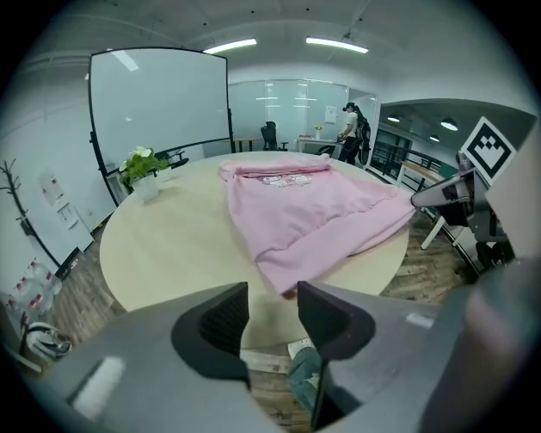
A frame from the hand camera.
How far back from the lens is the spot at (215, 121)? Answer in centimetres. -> 104.3
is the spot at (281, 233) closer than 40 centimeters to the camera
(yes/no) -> Yes
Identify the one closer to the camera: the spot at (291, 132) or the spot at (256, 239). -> spot at (256, 239)
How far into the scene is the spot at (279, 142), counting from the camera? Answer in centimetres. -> 339.5
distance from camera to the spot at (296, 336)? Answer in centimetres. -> 8.3
